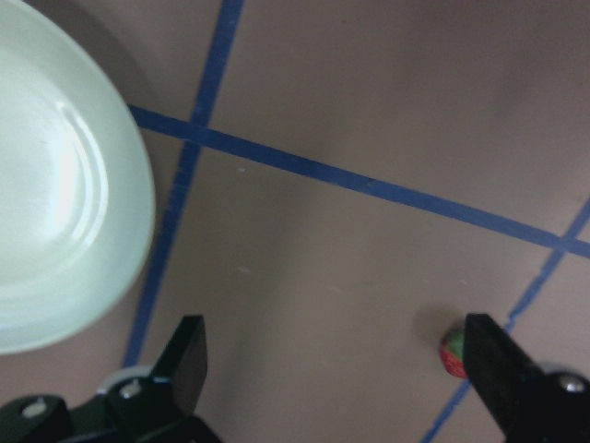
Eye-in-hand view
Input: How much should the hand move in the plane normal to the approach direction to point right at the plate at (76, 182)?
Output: You'd move 12.9 cm left and 4.4 cm up.
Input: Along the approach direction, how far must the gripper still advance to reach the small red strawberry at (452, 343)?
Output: 11.6 cm ahead.
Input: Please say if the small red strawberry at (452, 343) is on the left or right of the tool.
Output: Right, I think.
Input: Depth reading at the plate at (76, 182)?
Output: 22.2 cm, roughly.
